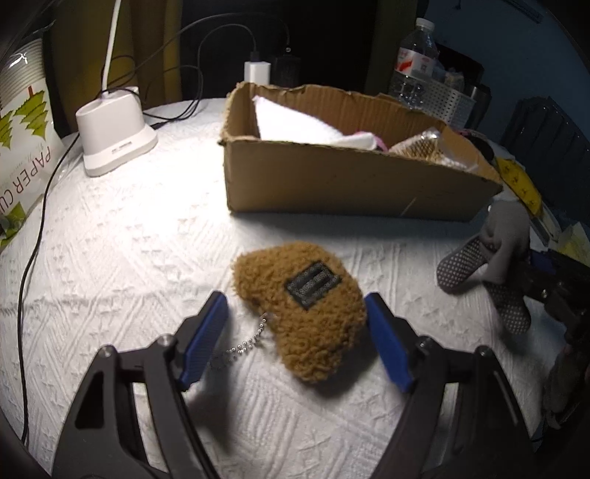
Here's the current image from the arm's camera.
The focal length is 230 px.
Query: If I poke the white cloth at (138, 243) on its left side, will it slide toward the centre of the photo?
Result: Yes
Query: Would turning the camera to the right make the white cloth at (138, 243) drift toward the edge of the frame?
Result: Yes
